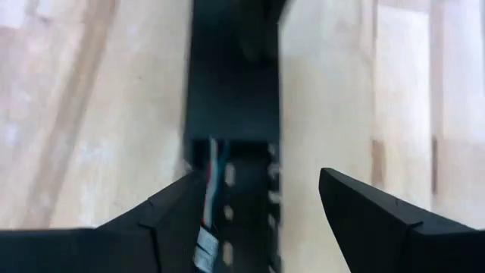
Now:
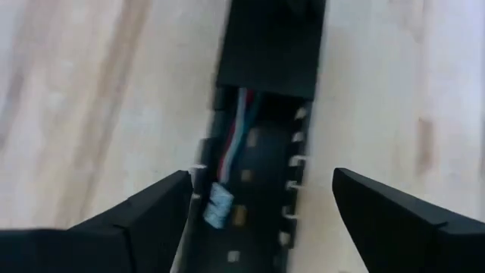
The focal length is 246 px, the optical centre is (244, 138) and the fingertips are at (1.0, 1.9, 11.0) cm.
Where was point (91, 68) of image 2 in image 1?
[48, 101]
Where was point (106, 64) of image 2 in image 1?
[64, 96]
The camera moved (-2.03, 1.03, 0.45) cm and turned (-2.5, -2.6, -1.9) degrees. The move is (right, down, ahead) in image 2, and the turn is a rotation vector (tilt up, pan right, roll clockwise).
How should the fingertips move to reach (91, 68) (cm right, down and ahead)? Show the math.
Same point in image 1: (48, 101)
Lens distortion: small
Without the rotation = (48, 101) rotated by (2.5, 2.6, 1.9) degrees = (66, 85)
Shift in x = 66 - 91 = -25 px
Pixels from centre = 66 - 244 = -178 px
Depth = (focal length × move right - pixels from centre × move ahead) / shift = (246 × (-2.03) - (-178) × 0.45) / (-25) = (-499.38 - (-80.1)) / (-25) = -419.28 / (-25) = 16.8 cm
Right of the camera ≈ -10.6 cm
Down from the camera ≈ -4.8 cm
From the fingertips = (right, down, depth) - fingertips = (-10.6, -4.8, 16.8) - (1.0, 1.9, 11.0) = (-11.6, -6.7, 5.8) cm
Is that point where the fingertips would close? no
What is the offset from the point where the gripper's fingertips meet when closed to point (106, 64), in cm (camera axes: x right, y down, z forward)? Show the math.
Same point in image 1: (64, 96)
Lens distortion: small
Without the rotation = (64, 96) rotated by (2.5, 2.6, 1.9) degrees = (81, 81)
Shift in x = 81 - 106 = -25 px
Pixels from centre = 81 - 244 = -163 px
Depth = (focal length × move right - pixels from centre × move ahead) / shift = (246 × (-2.03) - (-163) × 0.45) / (-25) = (-499.38 - (-73.35)) / (-25) = -426.03 / (-25) = 17.0 cm
Right of the camera = (x - centre x) × depth / focal length = (106 - 244) × 17.0 / 246 = -9.5 cm
Down from the camera = (y - centre y) × depth / focal length = (64 - 138) × 17.0 / 246 = -5.1 cm
From the fingertips = (right, down, depth) - fingertips = (-9.5, -5.1, 17.0) - (1.0, 1.9, 11.0) = (-10.5, -7.0, 6.0) cm
Is that point where the fingertips would close? no
